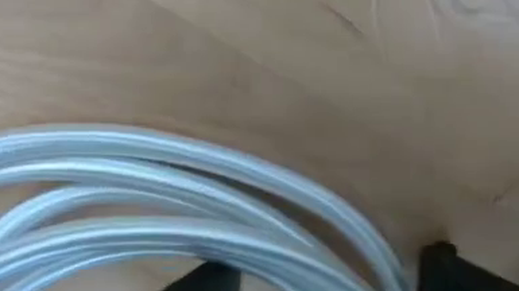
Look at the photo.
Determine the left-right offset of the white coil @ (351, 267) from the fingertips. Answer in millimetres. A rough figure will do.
right: 5

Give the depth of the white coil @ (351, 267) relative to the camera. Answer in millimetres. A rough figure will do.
99

